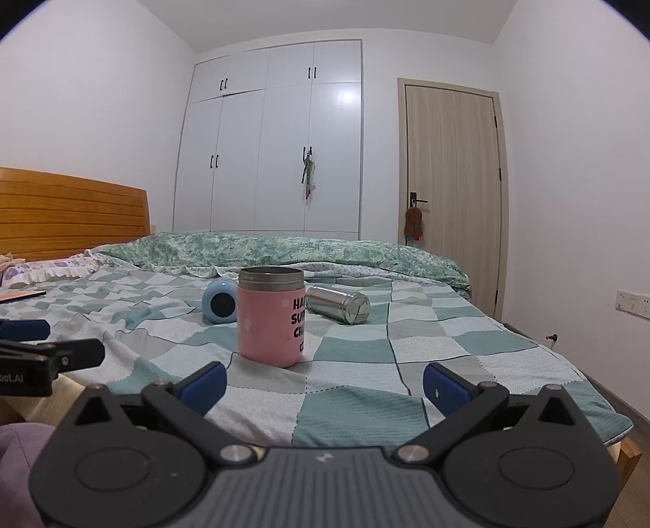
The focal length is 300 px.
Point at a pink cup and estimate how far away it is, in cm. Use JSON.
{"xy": [269, 292], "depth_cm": 31.8}
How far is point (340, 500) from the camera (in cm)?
4.4
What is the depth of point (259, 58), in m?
2.140
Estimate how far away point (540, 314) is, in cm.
162.9
